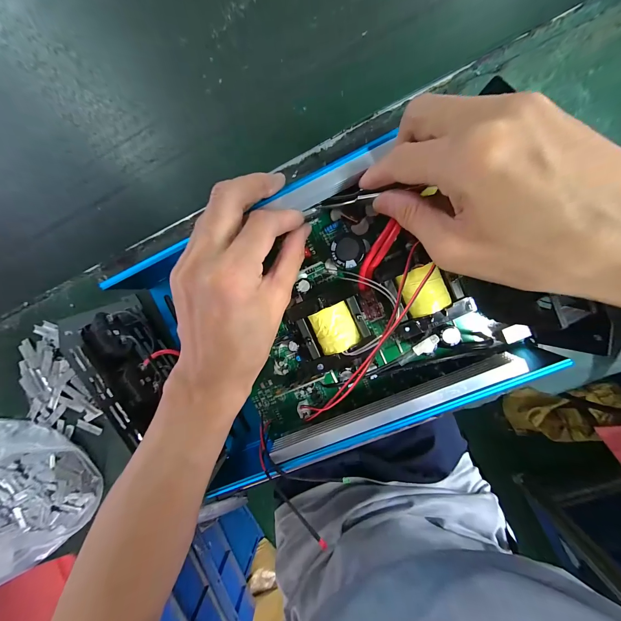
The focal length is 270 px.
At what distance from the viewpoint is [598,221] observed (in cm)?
10.1

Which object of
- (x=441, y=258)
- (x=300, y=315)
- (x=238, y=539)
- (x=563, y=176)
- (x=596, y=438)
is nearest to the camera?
(x=563, y=176)

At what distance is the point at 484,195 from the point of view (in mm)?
112

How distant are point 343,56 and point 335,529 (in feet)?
1.727

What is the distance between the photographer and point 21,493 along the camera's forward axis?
0.987 feet

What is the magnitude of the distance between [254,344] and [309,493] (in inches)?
12.96

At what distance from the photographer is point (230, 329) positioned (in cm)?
15.2

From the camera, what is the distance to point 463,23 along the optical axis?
9.13 inches

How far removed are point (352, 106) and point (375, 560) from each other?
48.7 centimetres

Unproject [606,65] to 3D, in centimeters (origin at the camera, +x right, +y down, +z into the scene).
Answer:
(23.8, -19.7, 21.6)

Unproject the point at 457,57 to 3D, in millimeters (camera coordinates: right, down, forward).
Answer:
(127, -219, 232)

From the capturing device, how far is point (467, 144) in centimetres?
10.8

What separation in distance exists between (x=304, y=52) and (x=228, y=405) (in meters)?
0.316

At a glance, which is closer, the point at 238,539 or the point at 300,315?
the point at 300,315

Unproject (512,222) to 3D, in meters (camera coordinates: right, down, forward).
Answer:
(0.084, -0.037, 0.112)

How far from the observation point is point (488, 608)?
204 mm

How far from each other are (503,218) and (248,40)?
0.295m

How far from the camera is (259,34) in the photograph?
25.4 centimetres

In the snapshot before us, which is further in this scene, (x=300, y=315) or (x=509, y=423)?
(x=509, y=423)

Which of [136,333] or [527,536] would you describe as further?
[527,536]

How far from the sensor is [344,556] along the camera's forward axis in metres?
0.325

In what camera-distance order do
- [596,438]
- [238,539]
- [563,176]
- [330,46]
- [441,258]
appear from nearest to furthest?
[563,176]
[441,258]
[330,46]
[596,438]
[238,539]

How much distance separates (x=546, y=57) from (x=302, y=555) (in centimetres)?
59.4
